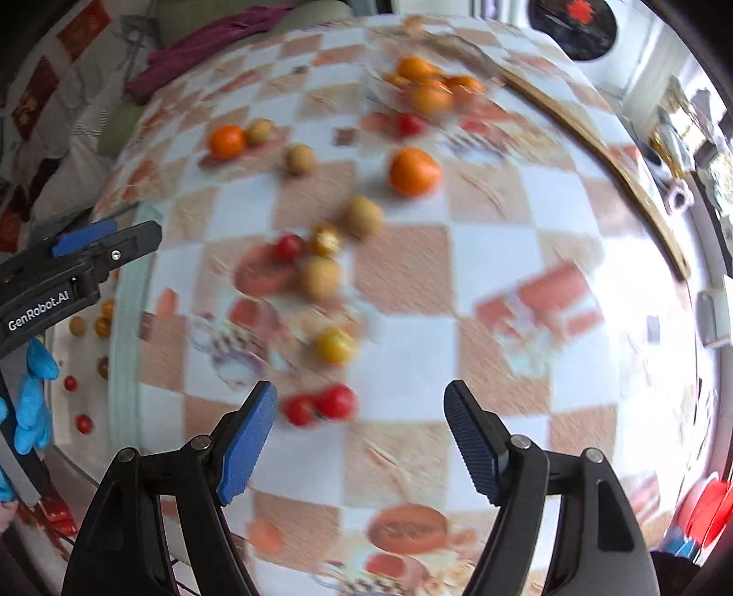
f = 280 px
What's the distance to the spot at pixel 388,274 from the camera position? Tell me briefly.
17.9cm.
Find the depth of the spot at pixel 170,213. Tell me briefly.
23.1cm from the camera.
Camera-to-spot at pixel 136,282 range? Tell me briefly.
Estimated at 20.1cm.
Please estimate how far the spot at pixel 170,213 lies from the spot at pixel 254,140. Tell me briefly.
Roughly 11.5cm.
I need the actual distance from the spot at pixel 325,205 to the spot at pixel 136,282, not the on-screen one. Tell me briefly.
Roughly 19.1cm.
